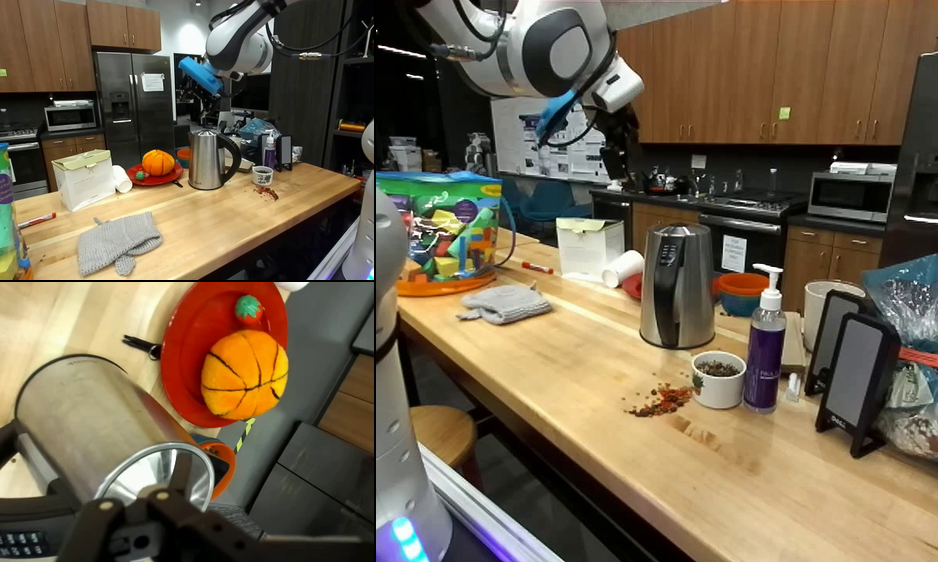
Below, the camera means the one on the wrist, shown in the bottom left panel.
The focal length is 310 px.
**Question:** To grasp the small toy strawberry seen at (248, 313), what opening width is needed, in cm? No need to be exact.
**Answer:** ~4 centimetres.

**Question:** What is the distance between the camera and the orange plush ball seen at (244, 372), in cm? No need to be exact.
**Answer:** ~44 centimetres.

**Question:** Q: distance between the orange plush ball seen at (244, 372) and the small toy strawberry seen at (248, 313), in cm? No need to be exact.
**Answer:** ~10 centimetres.

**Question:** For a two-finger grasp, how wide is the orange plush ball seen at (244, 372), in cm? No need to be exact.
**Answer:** ~13 centimetres.

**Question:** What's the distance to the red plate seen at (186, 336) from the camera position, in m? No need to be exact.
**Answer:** ~0.45 metres.

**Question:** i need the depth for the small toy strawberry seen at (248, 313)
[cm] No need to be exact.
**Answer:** ~47 centimetres.

